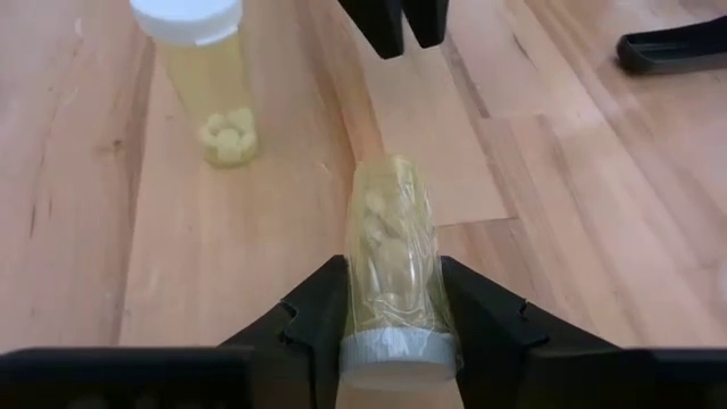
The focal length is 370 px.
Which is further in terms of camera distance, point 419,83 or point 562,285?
point 419,83

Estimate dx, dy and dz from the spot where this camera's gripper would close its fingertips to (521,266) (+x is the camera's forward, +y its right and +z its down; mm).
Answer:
(21, 46, 3)

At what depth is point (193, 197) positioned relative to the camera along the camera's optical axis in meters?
0.130

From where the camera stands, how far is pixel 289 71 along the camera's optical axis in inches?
6.62

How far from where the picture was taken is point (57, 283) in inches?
4.32

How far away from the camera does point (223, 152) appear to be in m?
0.132

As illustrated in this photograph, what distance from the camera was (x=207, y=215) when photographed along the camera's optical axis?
4.99 inches

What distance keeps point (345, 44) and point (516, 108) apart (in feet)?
0.289

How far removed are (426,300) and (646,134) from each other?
163mm

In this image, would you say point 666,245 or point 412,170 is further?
point 666,245

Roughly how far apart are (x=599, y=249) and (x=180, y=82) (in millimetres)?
154

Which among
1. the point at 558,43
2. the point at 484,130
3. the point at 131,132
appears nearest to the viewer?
the point at 131,132

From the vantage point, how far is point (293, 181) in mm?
138

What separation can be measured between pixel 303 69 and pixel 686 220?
176 mm

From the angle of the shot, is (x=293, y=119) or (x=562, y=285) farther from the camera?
(x=293, y=119)

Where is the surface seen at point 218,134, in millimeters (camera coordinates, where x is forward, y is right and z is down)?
(125, -49, -25)

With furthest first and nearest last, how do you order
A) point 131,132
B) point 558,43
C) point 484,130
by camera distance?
point 558,43 → point 484,130 → point 131,132

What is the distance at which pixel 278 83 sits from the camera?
0.163 meters

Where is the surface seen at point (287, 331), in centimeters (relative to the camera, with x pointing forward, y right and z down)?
(6.3, -1.3, 2.1)

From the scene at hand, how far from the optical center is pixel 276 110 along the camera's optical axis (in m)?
0.155

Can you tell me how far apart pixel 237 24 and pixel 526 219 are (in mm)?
118

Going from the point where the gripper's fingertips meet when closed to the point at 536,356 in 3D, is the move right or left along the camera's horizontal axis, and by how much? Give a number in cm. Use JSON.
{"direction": "right", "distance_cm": 1.6}

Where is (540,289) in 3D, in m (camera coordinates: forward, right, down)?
(0.127, 0.062, 0.028)

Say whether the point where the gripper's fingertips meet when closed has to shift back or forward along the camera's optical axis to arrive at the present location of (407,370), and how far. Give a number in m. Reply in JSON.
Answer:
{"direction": "back", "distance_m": 0.033}

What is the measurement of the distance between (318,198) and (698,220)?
0.156 m

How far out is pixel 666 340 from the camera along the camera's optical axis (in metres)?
0.122

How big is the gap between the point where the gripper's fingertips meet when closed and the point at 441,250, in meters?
0.027
